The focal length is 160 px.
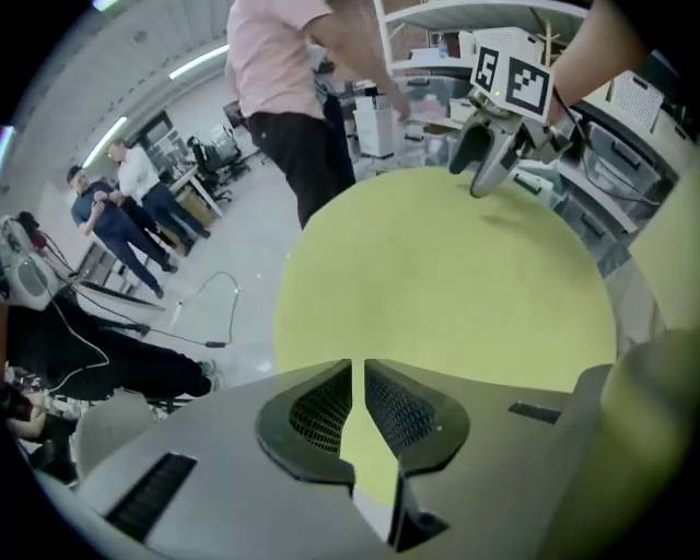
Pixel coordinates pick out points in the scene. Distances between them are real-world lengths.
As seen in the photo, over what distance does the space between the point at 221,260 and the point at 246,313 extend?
76.0 centimetres

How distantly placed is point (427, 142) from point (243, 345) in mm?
1933

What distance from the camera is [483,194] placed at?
6.93 inches

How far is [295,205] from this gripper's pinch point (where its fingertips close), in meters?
1.75

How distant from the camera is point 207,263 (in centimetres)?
133.7

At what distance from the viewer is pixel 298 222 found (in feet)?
4.50

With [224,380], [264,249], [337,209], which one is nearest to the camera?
[337,209]

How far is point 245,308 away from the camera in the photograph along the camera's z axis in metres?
0.97

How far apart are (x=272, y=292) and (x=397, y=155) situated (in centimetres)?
164.9

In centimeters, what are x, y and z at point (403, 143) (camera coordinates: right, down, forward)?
(42.3, -119.3, 120.1)

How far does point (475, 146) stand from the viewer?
194 millimetres

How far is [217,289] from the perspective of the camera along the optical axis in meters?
1.12

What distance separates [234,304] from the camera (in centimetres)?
100.8

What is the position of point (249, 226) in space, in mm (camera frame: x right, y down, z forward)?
(-1096, -527, 1504)

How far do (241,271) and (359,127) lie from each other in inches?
80.34

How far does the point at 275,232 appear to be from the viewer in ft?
4.44

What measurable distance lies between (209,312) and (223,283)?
0.26m

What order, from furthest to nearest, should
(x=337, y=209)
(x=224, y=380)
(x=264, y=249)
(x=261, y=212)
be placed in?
1. (x=261, y=212)
2. (x=264, y=249)
3. (x=224, y=380)
4. (x=337, y=209)

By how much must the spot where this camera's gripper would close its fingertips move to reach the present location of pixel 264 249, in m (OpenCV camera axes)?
(-0.763, -0.282, 1.143)

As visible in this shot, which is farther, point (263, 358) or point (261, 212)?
point (261, 212)

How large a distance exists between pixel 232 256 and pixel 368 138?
1957 mm

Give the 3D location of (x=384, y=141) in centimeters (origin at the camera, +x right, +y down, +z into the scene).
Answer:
(33.0, -155.4, 155.4)

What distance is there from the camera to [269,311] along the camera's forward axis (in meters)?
0.94

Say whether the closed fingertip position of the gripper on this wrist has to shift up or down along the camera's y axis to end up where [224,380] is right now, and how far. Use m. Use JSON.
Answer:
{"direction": "down", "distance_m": 0.555}

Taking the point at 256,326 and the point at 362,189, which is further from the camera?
the point at 256,326

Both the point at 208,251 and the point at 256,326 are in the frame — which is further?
the point at 208,251
